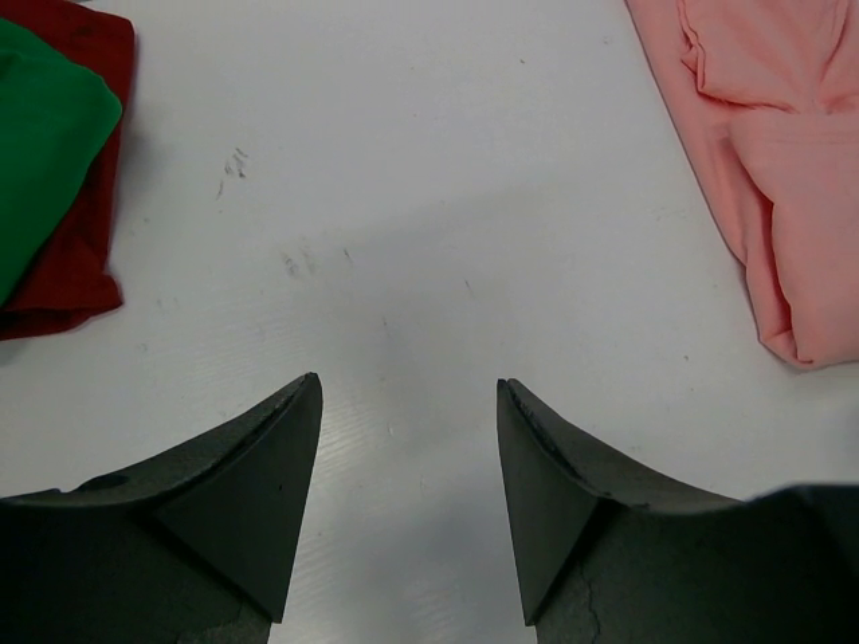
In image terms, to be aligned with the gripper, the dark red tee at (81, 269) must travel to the right.
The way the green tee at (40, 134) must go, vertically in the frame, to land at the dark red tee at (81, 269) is down.
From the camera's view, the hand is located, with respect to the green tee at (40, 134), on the right.
